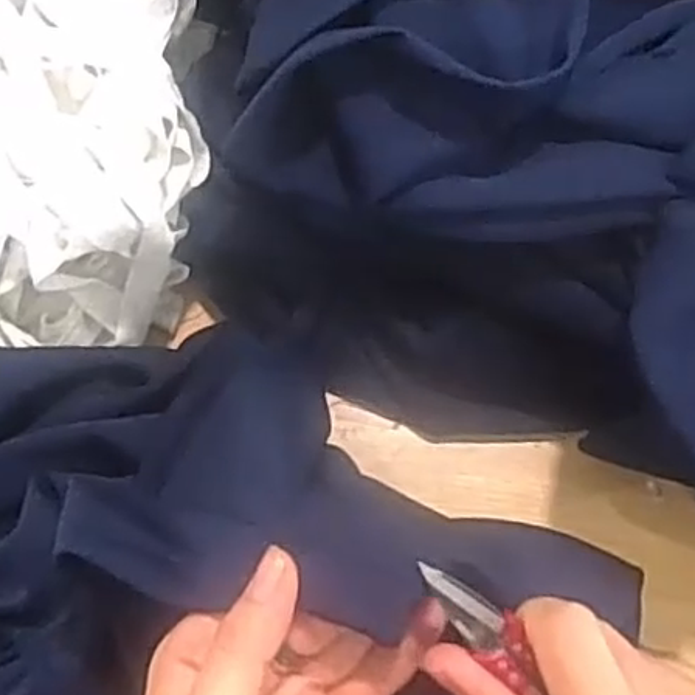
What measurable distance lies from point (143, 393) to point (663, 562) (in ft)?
0.847

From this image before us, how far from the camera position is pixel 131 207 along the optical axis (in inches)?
15.79

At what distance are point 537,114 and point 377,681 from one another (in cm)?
22.0

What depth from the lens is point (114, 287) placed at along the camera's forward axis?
454 mm

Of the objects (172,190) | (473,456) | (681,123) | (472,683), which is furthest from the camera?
(473,456)

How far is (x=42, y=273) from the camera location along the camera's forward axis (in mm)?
409

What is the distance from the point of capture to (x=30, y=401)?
451mm

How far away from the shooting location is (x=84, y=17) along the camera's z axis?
406 millimetres

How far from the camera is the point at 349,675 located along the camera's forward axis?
0.327 m

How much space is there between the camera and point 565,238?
40.3 centimetres

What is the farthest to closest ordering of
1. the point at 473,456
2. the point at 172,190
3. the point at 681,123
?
1. the point at 473,456
2. the point at 172,190
3. the point at 681,123

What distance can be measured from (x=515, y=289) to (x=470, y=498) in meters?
0.116

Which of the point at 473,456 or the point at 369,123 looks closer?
the point at 369,123

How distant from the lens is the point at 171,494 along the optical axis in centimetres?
43.3

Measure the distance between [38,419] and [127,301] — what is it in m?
0.068

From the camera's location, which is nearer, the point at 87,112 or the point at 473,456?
the point at 87,112

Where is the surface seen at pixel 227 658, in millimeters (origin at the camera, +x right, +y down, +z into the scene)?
(-34, 86, 285)

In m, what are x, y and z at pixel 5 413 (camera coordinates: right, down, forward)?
(-0.159, 0.030, 0.447)

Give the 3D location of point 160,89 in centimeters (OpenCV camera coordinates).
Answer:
(-8.4, -11.5, 41.3)

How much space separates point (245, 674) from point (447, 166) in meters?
0.210

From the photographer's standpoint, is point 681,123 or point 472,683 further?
point 681,123

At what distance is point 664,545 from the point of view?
48.2 cm

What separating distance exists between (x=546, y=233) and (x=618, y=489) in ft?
0.496
